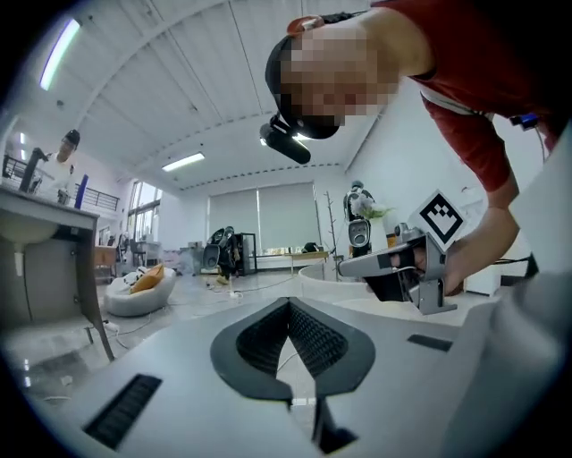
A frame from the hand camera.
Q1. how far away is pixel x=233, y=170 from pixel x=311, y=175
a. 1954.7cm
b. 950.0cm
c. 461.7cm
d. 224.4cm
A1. d

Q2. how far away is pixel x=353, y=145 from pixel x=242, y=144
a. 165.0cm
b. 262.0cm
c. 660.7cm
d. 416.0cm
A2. b

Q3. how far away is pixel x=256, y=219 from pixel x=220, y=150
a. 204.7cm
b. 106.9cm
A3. a

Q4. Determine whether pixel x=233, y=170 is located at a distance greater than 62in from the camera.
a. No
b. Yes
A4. b

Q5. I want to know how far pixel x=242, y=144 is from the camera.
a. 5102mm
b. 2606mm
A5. b

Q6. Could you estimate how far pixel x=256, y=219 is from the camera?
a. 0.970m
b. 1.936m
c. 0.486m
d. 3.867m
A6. d

